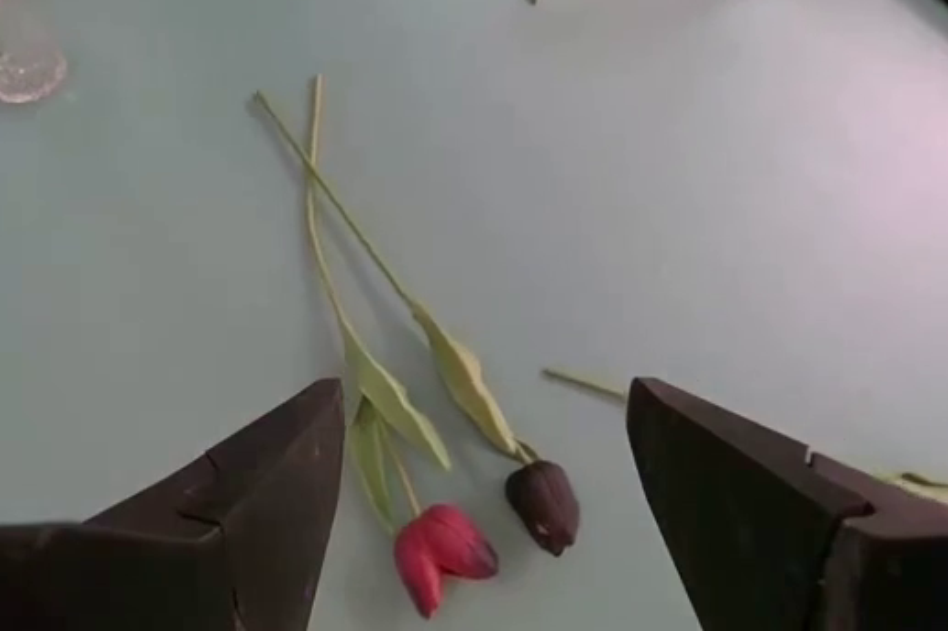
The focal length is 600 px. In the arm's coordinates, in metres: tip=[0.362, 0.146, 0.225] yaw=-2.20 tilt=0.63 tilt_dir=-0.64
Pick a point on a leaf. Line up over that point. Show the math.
Leaf: at (365, 437)
Where the gripper would land: (459, 448)
Error right in the picture ≈ -0.051 m
Error up in the picture ≈ 0.006 m
Picture right, in the arm's axes = (cos(yaw), sin(yaw)) = (cos(-2.20), sin(-2.20)) = (-0.589, -0.808)
Picture up, in the arm's axes = (-sin(yaw), cos(yaw)) = (0.808, -0.589)
Move = error right × picture right + error up × picture up = -0.051 × (-0.589, -0.808) + 0.006 × (0.808, -0.589) = (0.035, 0.038) m
Target = tip + move = (0.362, 0.146) + (0.035, 0.038) = (0.397, 0.184) m
Length of the move = √(0.035² + 0.038²) = 0.052 m
Lined up to begin with (within 0.02 m)? 0.052 ≥ 0.02, so no
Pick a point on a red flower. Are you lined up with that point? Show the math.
Red flower: at (442, 547)
Where the gripper would land: (459, 448)
Error right in the picture ≈ -0.009 m
Error up in the picture ≈ -0.049 m
Picture right, in the arm's axes = (cos(yaw), sin(yaw)) = (cos(-2.20), sin(-2.20)) = (-0.589, -0.808)
Picture up, in the arm's axes = (-sin(yaw), cos(yaw)) = (0.808, -0.589)
Move = error right × picture right + error up × picture up = -0.009 × (-0.589, -0.808) + (-0.049) × (0.808, -0.589) = (-0.034, 0.036) m
Target = tip + move = (0.362, 0.146) + (-0.034, 0.036) = (0.328, 0.182) m
Length of the move = √((-0.034)² + 0.036²) = 0.050 m
Lined up (within 0.02 m)? 0.050 ≥ 0.02, so no
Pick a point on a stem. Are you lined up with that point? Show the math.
Stem: at (259, 98)
Where the gripper would land: (459, 448)
Error right in the picture ≈ -0.130 m
Error up in the picture ≈ 0.223 m
Picture right, in the arm's axes = (cos(yaw), sin(yaw)) = (cos(-2.20), sin(-2.20)) = (-0.589, -0.808)
Picture up, in the arm's axes = (-sin(yaw), cos(yaw)) = (0.808, -0.589)
Move = error right × picture right + error up × picture up = -0.130 × (-0.589, -0.808) + 0.223 × (0.808, -0.589) = (0.257, -0.026) m
Target = tip + move = (0.362, 0.146) + (0.257, -0.026) = (0.619, 0.120) m
Length of the move = √(0.257² + (-0.026)²) = 0.258 m
Lined up (within 0.02 m)? 0.258 ≥ 0.02, so no
